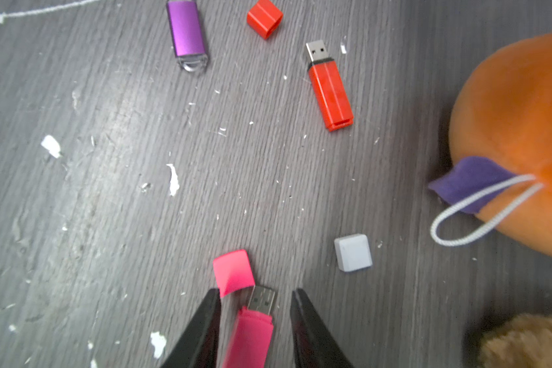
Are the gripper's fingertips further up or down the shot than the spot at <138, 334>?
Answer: In the shot, the gripper's fingertips appear further up.
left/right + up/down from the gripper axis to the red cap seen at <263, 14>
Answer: You'd move 0.001 m right and 0.108 m up.
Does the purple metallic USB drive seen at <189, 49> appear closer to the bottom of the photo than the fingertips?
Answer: No.
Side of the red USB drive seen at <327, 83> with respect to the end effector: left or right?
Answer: Looks like right.
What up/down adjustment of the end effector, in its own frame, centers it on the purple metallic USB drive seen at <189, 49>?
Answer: You'd move 0.091 m up.
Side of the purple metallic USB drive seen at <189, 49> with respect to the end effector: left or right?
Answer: Looks like left.
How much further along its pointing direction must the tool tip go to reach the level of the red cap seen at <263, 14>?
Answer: Around 0.097 m forward.
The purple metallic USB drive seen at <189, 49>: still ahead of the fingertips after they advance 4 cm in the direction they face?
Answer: Yes.
